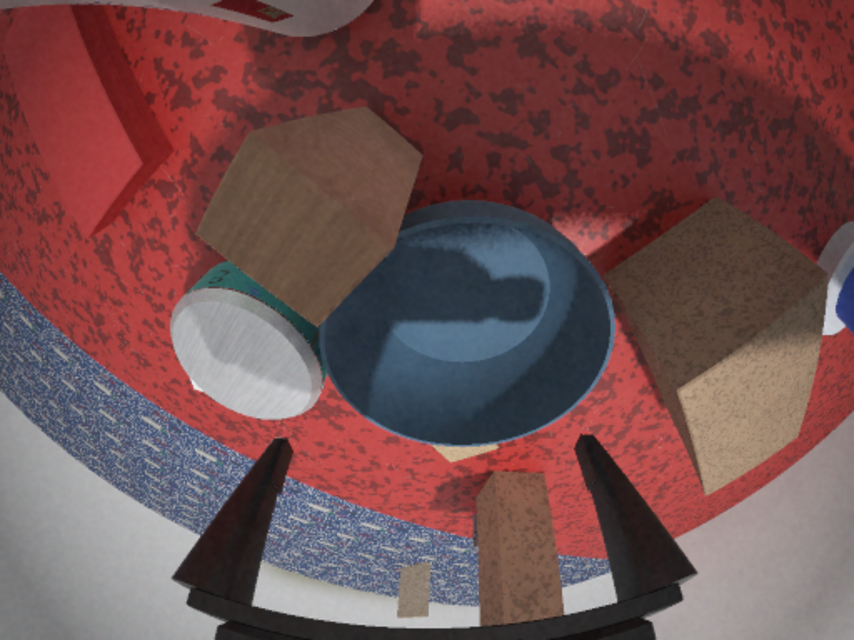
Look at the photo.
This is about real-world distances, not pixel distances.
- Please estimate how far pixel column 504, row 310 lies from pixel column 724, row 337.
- 4 inches
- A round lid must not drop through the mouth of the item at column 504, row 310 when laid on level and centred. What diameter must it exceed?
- 4 inches
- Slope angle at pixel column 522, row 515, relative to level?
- 90 deg
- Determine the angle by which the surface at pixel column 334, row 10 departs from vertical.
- 0 deg
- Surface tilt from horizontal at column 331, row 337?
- 85 deg
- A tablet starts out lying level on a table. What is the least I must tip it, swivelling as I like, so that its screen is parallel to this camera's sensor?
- 36 deg
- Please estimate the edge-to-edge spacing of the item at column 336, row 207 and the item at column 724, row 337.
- 4 inches
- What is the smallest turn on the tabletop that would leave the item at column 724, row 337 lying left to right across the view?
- 48 deg
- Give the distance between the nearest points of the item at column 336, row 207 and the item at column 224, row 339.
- 2 inches
